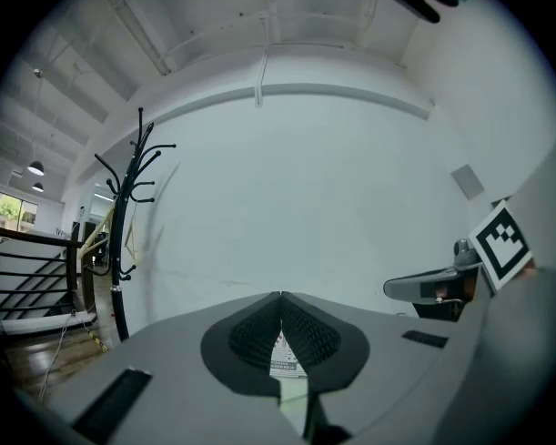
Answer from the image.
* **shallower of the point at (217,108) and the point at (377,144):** the point at (377,144)
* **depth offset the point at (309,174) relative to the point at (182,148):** -0.124 meters
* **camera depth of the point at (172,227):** 0.587 meters
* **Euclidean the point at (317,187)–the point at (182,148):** 0.826 meters
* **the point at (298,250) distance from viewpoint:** 0.509 meters
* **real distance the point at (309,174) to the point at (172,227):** 0.703 meters
